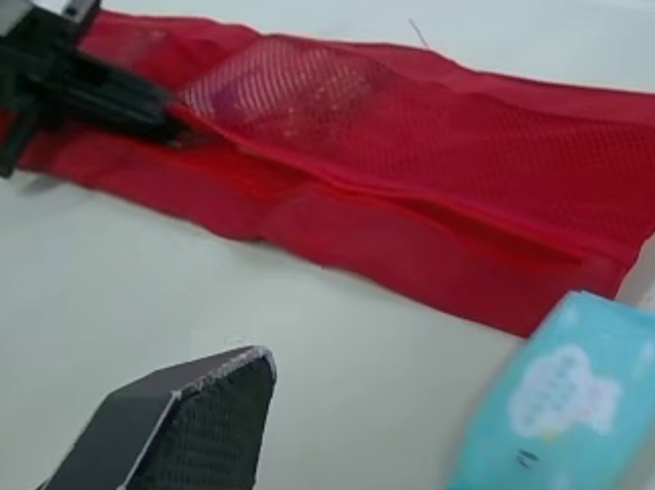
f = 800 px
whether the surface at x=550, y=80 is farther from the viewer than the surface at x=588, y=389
yep
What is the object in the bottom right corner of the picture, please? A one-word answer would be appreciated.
Packet
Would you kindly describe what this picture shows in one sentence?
A dark gripper at the upper left reaches into a red mesh pouch lying on a pale surface, with a light blue packet at the lower right and a dark, textured fingertip at the bottom.
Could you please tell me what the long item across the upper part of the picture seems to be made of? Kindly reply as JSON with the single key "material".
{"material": "mesh fabric"}
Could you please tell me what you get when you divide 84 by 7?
It is 12.
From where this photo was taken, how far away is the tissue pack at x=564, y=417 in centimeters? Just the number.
23.7
